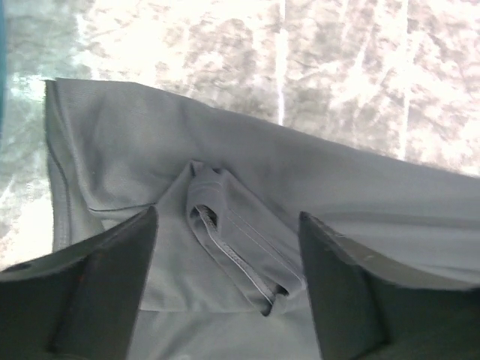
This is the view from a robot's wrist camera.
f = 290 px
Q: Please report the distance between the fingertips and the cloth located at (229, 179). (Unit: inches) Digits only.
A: 2.7
